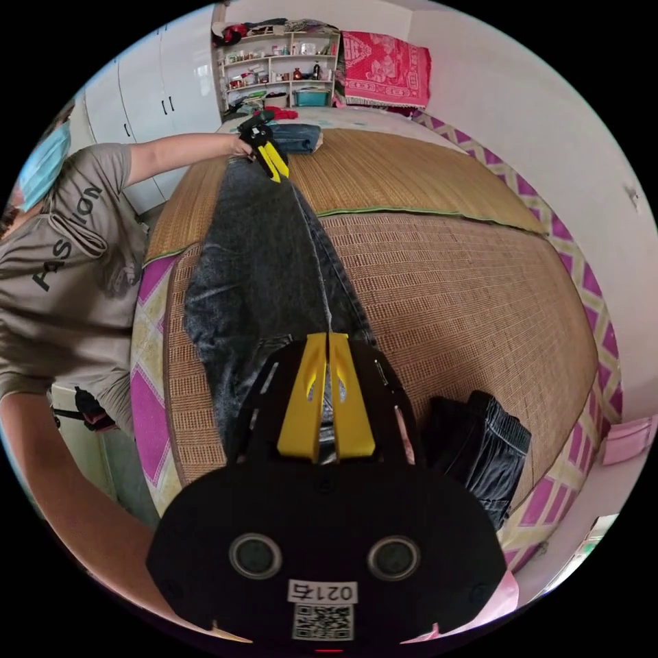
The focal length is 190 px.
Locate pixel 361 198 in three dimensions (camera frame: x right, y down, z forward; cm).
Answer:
(10.2, -47.2, 56.6)

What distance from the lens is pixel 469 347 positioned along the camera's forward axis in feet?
1.36

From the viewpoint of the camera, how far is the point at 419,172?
28.08 inches

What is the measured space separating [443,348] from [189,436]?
1.874ft

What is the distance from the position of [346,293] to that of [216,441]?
1.311 ft

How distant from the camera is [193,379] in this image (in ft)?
1.08

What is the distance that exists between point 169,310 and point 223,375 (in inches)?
9.21

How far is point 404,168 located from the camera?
70.7cm

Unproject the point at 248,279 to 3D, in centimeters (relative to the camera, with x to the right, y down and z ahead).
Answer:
(-18.8, -13.1, 40.9)

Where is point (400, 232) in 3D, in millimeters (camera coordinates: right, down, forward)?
(209, -316, 523)

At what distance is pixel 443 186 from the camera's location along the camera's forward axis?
2.265ft

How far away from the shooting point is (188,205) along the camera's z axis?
509 millimetres

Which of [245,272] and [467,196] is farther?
[467,196]

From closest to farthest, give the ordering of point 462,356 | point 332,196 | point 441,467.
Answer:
1. point 441,467
2. point 462,356
3. point 332,196

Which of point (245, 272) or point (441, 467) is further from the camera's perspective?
point (245, 272)

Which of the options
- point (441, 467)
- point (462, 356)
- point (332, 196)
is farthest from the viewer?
point (332, 196)

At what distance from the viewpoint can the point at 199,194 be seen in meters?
0.54

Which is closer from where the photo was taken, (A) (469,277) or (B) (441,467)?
(B) (441,467)

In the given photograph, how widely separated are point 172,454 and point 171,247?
1.838 feet

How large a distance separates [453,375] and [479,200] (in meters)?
1.01

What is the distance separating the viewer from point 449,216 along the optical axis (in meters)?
0.60

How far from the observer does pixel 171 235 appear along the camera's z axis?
1.493 feet

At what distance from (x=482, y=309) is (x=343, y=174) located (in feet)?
2.31
